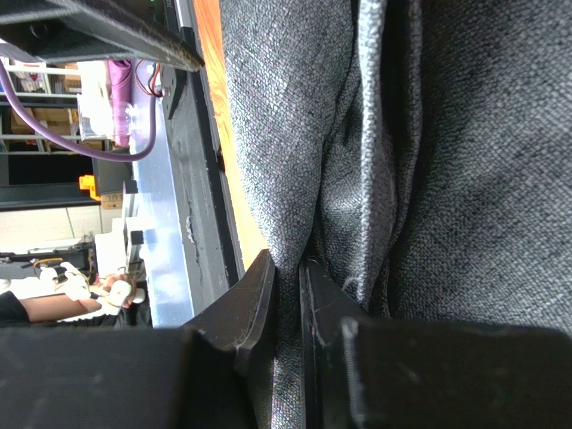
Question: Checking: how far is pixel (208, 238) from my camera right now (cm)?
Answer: approximately 32.5 cm

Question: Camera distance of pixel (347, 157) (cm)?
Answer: approximately 12.4 cm

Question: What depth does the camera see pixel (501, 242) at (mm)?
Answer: approximately 89 mm

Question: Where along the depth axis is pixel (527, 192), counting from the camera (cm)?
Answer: approximately 8.3 cm

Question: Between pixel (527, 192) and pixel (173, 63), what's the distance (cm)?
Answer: approximately 11.6 cm

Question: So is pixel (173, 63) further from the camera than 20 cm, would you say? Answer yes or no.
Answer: no

